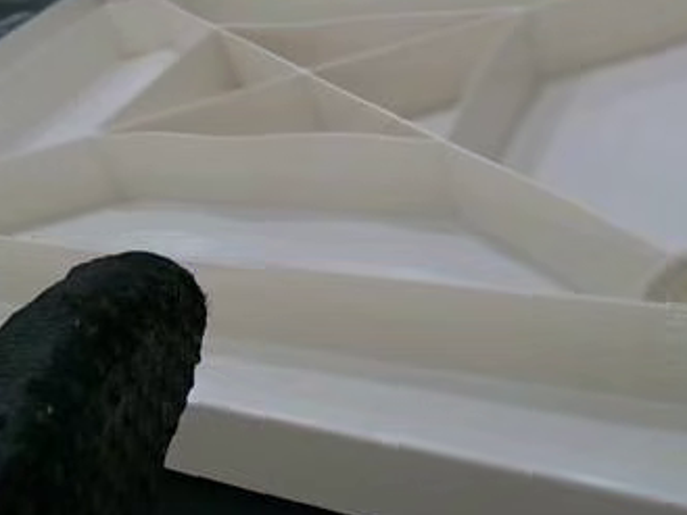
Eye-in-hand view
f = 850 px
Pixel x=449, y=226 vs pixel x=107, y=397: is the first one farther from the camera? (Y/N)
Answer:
Y
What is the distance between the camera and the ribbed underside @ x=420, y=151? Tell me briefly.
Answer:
About 265 mm from the camera.
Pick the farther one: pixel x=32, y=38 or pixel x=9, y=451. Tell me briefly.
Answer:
Pixel x=32, y=38 is the more distant one.
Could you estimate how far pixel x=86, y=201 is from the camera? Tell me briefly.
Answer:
Somewhere near 345 mm.
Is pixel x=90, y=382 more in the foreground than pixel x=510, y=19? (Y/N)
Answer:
Y
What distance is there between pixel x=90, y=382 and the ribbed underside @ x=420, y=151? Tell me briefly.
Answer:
approx 201 mm
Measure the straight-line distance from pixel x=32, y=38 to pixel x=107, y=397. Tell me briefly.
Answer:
approx 458 mm
